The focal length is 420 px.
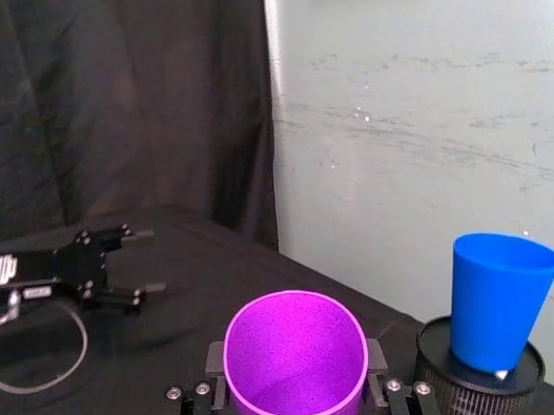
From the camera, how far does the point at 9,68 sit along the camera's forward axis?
27.08 inches

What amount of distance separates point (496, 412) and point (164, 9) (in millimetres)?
837

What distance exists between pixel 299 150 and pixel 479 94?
438 mm

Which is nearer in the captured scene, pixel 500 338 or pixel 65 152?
pixel 500 338

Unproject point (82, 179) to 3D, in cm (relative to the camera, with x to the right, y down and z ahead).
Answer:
(-38.7, -5.6, 81.1)

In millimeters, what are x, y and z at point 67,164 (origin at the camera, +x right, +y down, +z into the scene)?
(-404, -83, 786)

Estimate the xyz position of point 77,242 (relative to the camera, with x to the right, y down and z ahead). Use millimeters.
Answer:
(-198, 34, 402)

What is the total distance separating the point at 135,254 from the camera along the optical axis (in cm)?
66.8

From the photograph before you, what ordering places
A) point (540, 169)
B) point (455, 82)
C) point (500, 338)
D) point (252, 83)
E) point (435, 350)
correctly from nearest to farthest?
1. point (500, 338)
2. point (435, 350)
3. point (540, 169)
4. point (455, 82)
5. point (252, 83)

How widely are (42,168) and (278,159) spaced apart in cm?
54.1

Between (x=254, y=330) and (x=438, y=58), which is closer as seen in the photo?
(x=254, y=330)

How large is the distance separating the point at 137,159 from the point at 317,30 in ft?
1.513

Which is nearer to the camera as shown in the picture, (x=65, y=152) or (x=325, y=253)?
(x=65, y=152)

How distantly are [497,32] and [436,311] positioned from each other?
1.613 ft

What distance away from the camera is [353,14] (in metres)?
0.795

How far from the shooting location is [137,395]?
14.99 inches

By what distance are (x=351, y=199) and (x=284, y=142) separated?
241 millimetres

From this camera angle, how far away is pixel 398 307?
0.870 meters

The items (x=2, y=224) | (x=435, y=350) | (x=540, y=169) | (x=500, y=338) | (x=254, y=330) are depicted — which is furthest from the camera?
(x=2, y=224)

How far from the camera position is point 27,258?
1.218 ft

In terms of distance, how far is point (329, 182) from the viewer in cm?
94.4

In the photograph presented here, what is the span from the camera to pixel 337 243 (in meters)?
0.967

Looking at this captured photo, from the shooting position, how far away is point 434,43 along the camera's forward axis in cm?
68.7
